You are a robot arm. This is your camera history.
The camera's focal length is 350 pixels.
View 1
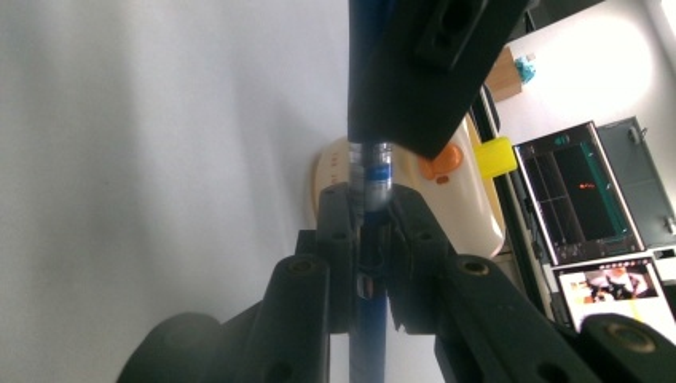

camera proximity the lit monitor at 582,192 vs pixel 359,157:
pixel 359,157
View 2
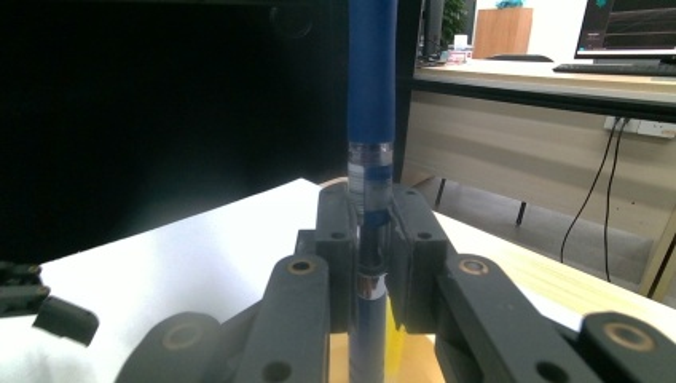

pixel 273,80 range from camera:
1.4 m
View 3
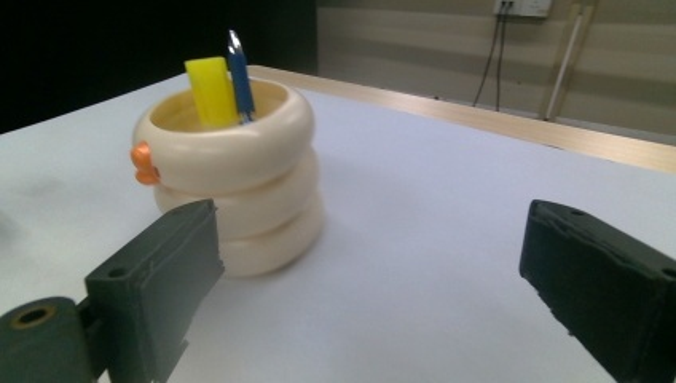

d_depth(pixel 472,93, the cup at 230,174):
1.2 m
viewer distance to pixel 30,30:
0.9 m
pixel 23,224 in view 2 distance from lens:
1.0 m
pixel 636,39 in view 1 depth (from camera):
3.3 m
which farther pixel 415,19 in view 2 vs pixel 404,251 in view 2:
pixel 415,19 in view 2
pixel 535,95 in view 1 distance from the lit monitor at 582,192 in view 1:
2.5 m
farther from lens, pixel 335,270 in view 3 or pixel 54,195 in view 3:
pixel 54,195 in view 3
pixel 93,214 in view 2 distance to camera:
1.1 m
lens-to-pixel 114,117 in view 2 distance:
1.1 m
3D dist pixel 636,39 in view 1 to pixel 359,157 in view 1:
4.5 m
